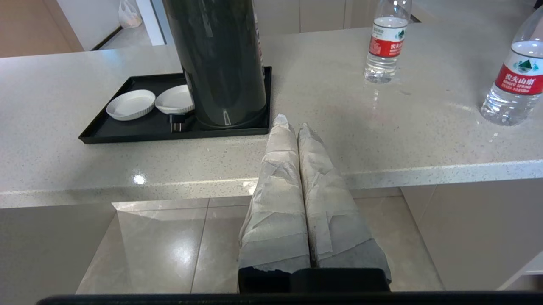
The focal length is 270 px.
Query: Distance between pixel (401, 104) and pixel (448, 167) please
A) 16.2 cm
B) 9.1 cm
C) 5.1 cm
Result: A
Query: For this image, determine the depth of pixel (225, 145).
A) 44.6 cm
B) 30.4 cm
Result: A
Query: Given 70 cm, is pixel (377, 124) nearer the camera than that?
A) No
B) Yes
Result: B
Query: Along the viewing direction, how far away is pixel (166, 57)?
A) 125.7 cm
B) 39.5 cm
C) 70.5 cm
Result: C
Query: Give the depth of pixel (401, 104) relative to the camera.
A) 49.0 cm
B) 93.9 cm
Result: A
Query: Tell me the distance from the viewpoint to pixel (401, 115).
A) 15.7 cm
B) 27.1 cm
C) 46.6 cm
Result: C
